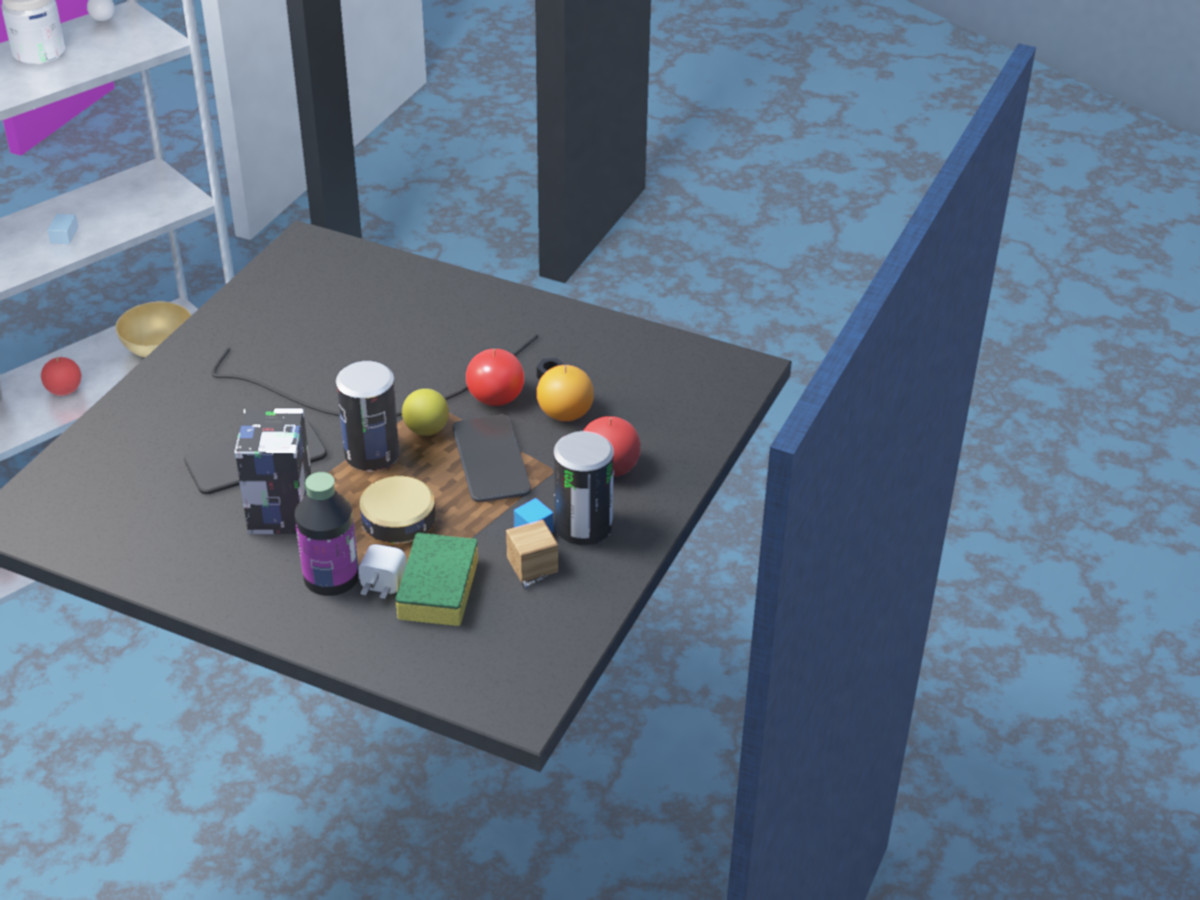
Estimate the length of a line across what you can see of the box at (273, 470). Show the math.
Real size ≈ 14.3 cm
Edges: (273, 409), (273, 533)
Size in the image = 533 − 409 = 124 px
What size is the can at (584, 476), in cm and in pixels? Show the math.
Real size ≈ 13.2 cm
Edges: (584, 432), (584, 545)
Size in the image = 545 − 432 = 113 px
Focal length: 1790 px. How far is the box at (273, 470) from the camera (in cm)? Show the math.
Depth = focal length × real size ÷ size in the image = 1790 × 14.3 ÷ 124 = 206.4 cm
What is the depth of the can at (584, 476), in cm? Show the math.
Depth = focal length × real size ÷ size in the image = 1790 × 13.2 ÷ 113 = 209.1 cm
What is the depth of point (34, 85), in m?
2.772
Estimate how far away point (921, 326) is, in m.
1.763
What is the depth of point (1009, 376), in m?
3.749
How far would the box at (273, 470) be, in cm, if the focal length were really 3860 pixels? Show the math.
Depth = focal length × real size ÷ size in the image = 3860 × 14.3 ÷ 124 = 445.1 cm
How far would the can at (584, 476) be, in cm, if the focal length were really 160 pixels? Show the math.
Depth = focal length × real size ÷ size in the image = 160 × 13.2 ÷ 113 = 18.7 cm
